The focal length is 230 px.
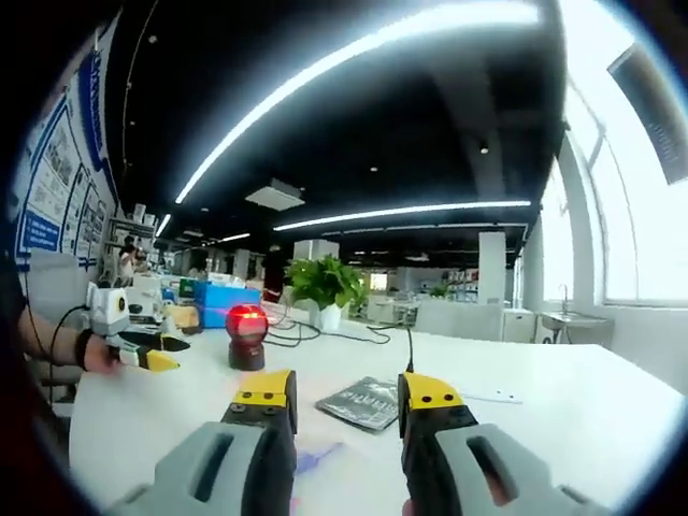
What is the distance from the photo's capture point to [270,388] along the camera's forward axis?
3.40 inches

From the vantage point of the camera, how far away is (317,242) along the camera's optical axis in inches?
229.43

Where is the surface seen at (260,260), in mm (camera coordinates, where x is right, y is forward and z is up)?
(-2517, 5572, 131)

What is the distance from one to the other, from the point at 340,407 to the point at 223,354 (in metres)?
0.329

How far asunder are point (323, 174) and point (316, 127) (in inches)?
44.15

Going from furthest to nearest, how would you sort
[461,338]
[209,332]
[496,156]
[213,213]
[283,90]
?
[213,213]
[496,156]
[283,90]
[461,338]
[209,332]

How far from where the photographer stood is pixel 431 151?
2.595 metres

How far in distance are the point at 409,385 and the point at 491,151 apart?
317.2cm

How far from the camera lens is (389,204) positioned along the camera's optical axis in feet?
13.998

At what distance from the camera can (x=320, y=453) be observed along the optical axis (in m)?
0.189

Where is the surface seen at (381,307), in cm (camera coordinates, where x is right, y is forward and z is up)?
(46.4, 442.5, -83.1)

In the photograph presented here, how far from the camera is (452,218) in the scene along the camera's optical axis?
4.452 metres

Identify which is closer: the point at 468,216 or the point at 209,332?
the point at 209,332

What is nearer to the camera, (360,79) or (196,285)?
(196,285)

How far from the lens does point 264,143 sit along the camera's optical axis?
2662mm

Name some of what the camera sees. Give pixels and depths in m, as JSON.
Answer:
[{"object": "potted plant", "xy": [324, 290], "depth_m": 0.893}]

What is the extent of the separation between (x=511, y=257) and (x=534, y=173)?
132.62 inches

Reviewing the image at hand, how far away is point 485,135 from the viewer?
2.072 metres
